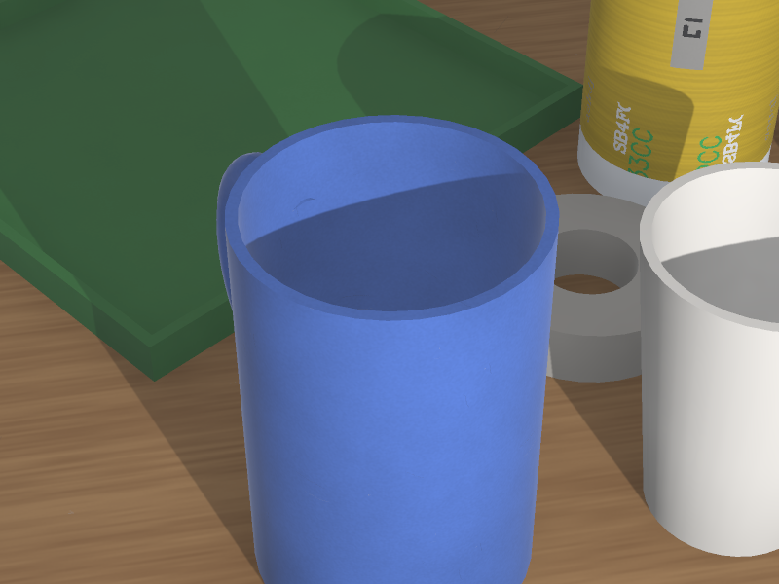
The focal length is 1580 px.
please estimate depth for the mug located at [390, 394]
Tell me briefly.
Depth: 346 mm.
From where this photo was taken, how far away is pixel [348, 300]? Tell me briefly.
The camera is 423 mm from pixel [348, 300].
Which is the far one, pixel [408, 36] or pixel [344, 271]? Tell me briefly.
Pixel [408, 36] is further.
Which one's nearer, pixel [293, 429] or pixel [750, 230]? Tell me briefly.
Pixel [293, 429] sits closer.
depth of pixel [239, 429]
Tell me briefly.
About 467 mm.
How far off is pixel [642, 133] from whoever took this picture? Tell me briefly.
The depth is 525 mm.
